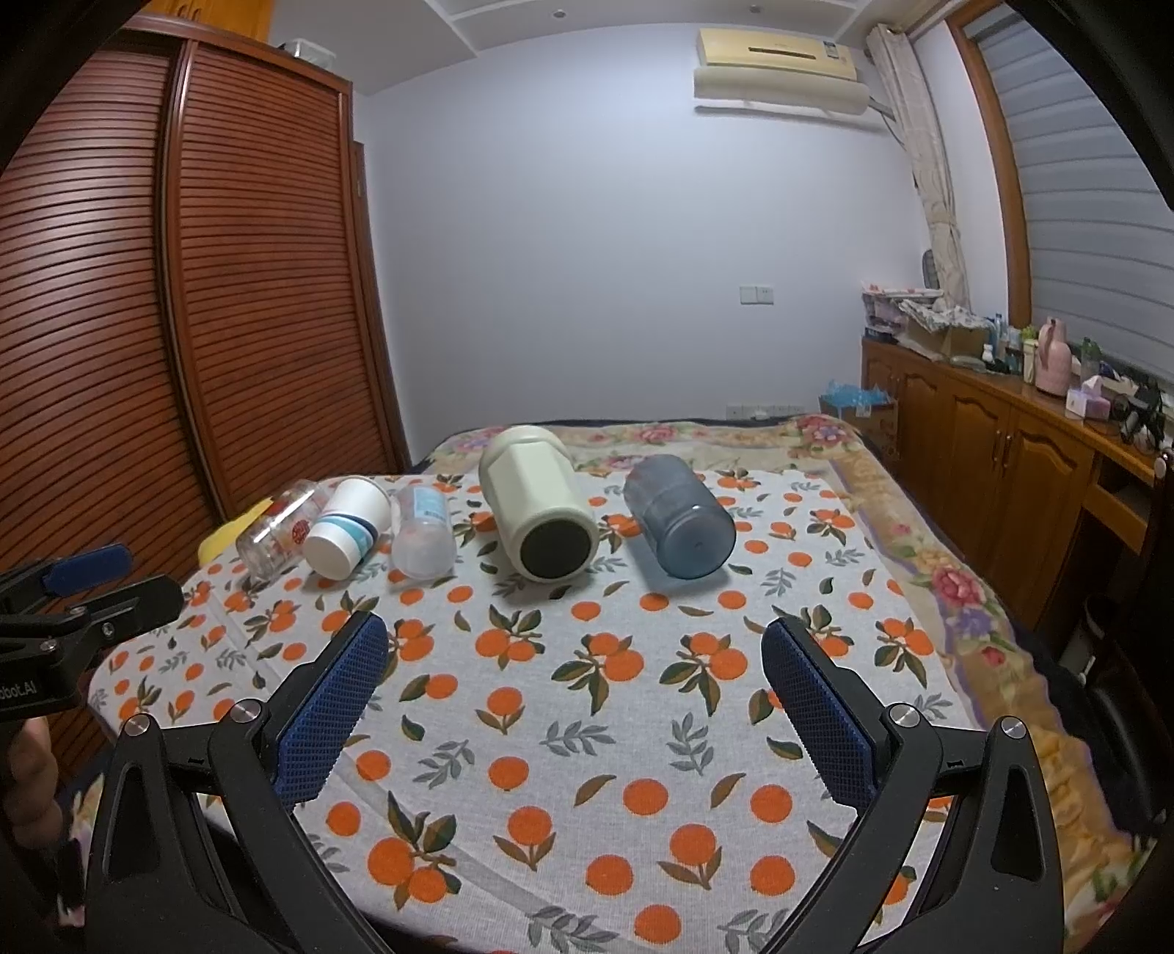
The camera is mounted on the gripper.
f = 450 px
Looking at the picture, would you say the blue tumbler located at column 690, row 534 is left or right of the cup located at column 356, row 514? Format: JSON
Answer: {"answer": "right"}
The gripper's maximum opening is 100 mm. Is the blue tumbler located at column 690, row 534 too wide to go between the fingers? Format: JSON
Answer: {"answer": false}
Which direction, right or left, gets the cup located at column 356, row 514 over to the orange-print cloth located at column 572, row 766? Format: JSON
Answer: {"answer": "right"}
